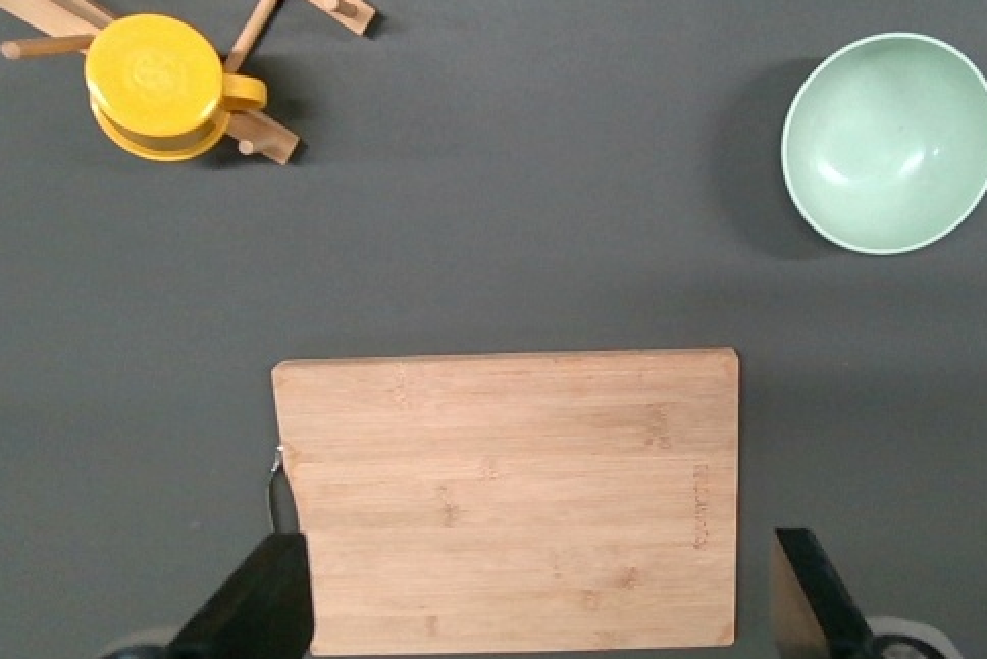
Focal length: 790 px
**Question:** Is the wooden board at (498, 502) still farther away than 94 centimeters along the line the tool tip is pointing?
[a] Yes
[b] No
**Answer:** b

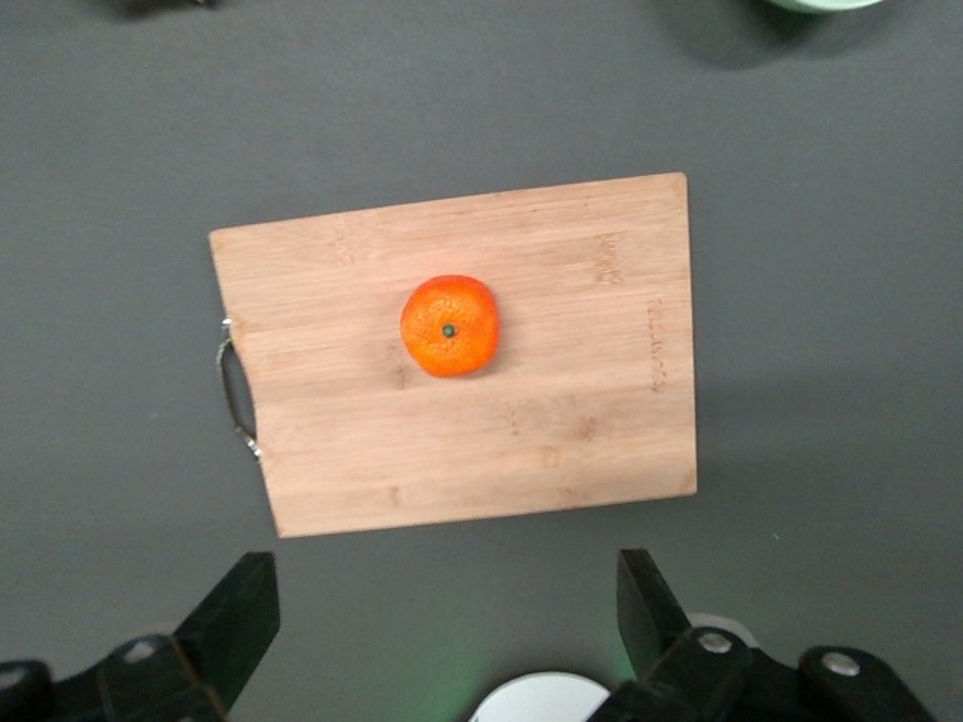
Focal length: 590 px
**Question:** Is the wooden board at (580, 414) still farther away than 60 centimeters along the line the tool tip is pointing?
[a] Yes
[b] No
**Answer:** b

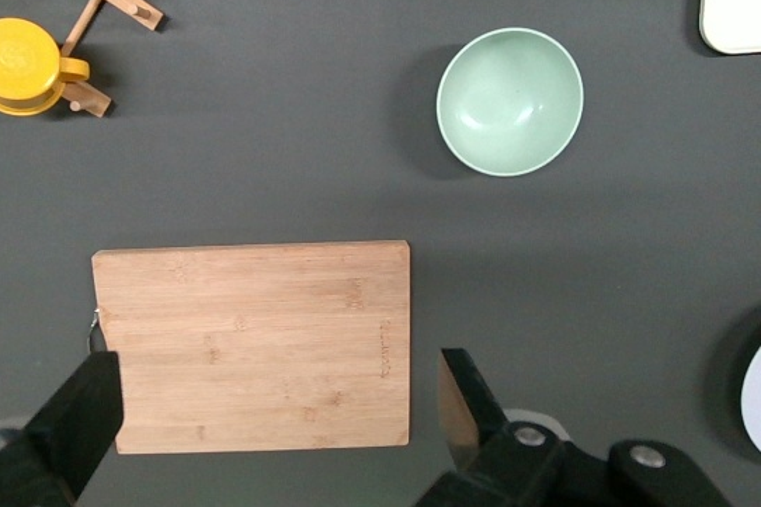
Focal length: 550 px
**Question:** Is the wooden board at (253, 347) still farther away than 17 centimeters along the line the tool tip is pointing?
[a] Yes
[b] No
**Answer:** a

